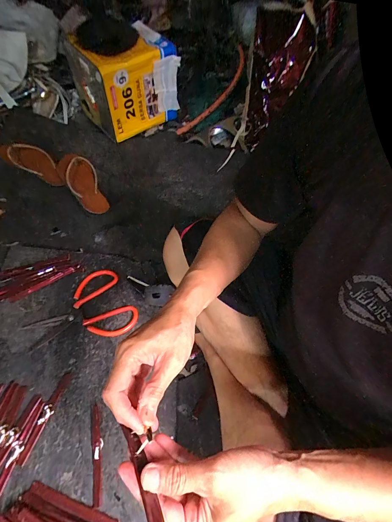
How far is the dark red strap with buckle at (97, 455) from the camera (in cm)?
44.9
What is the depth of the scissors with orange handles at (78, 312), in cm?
56.9
